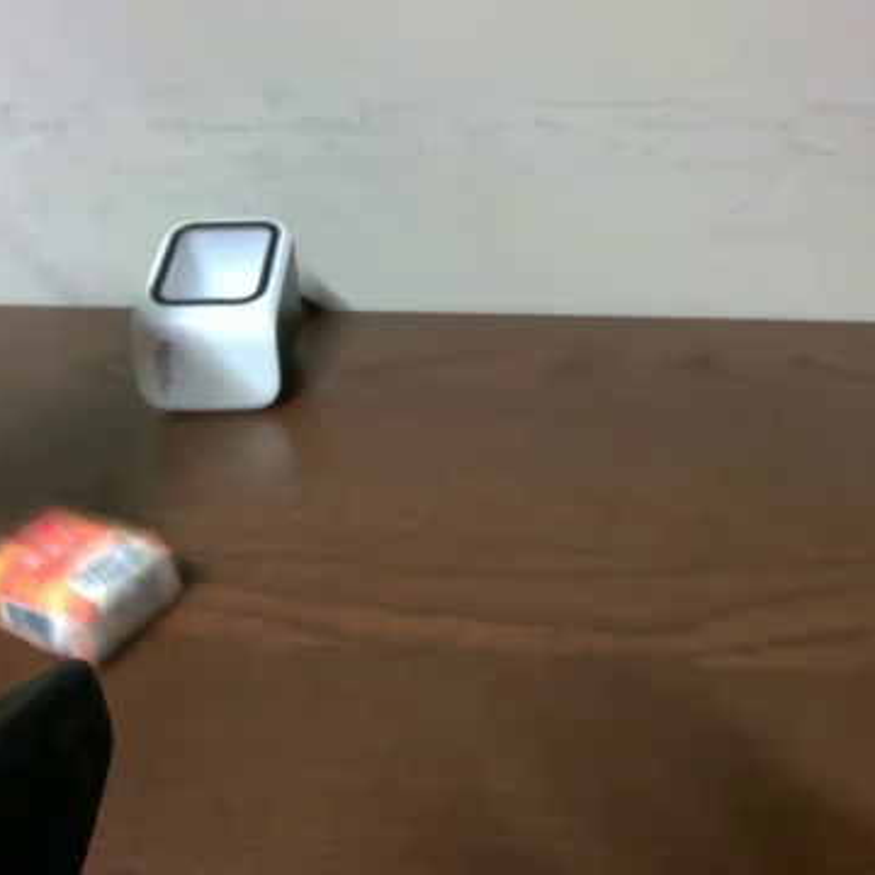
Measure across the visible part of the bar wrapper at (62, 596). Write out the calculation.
Actual size ≈ 5.9 cm
Edge pixels: (48, 647), (85, 516)
Size in the image = √((85 − 48)² + (647 − 516)²) = 136 px
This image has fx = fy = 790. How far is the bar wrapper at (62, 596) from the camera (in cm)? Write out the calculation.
Depth = focal length × actual size / size in the image = 790 × 5.9 / 136 = 34.3 cm
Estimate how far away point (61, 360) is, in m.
0.552
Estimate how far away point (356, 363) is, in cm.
54.0
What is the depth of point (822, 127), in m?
0.515
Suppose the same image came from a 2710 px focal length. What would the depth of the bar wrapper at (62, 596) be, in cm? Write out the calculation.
Depth = focal length × actual size / size in the image = 2710 × 5.9 / 136 = 117.6 cm
